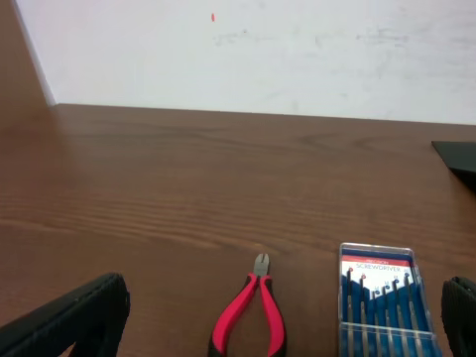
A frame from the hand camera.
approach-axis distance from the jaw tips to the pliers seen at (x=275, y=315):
108 millimeters
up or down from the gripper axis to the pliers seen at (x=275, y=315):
down
